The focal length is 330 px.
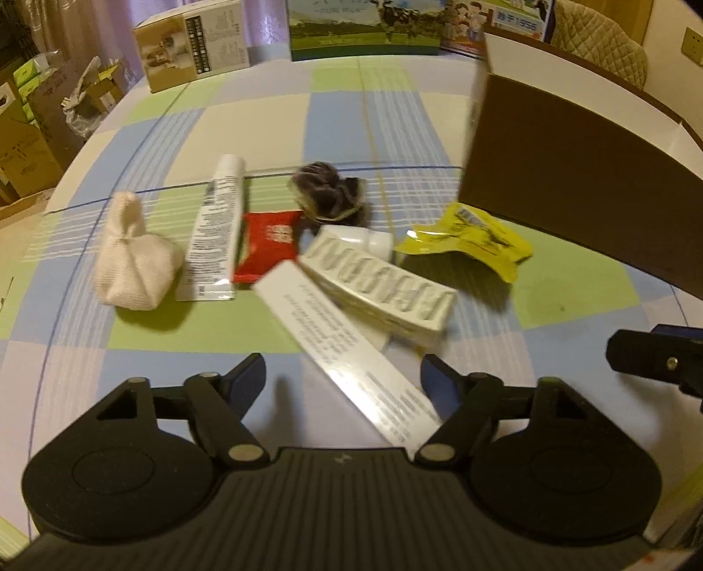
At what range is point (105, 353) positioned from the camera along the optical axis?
0.189 m

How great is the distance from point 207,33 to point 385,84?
0.300 meters

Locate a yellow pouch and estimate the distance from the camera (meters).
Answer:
(475,237), 0.208 meters

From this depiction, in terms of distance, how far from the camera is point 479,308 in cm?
20.9

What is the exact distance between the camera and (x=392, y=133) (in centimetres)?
32.7

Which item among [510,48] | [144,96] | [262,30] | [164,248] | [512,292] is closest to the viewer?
[164,248]

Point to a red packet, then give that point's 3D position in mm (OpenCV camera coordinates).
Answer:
(268, 244), at (-51, -25, 219)

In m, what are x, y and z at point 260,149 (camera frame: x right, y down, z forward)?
(-0.085, -0.136, 0.313)

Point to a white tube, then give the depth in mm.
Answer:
(215, 233), 238 mm

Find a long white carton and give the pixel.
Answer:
[347, 356]

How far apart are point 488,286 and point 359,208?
0.361 ft

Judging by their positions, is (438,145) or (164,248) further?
(438,145)

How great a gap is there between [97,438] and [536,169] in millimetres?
280

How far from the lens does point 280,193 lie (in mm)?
275

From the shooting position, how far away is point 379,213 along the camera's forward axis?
260 millimetres

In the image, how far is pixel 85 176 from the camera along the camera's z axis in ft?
1.029

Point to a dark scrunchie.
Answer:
(327, 196)

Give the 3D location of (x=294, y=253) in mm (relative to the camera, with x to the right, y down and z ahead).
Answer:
(-34, -19, 225)

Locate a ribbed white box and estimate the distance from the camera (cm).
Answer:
(387, 290), 16.8 cm

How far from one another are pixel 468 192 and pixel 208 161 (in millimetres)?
256

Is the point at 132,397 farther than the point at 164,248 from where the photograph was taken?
No

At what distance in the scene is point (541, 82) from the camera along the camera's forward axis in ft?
1.049

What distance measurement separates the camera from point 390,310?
16.1 cm
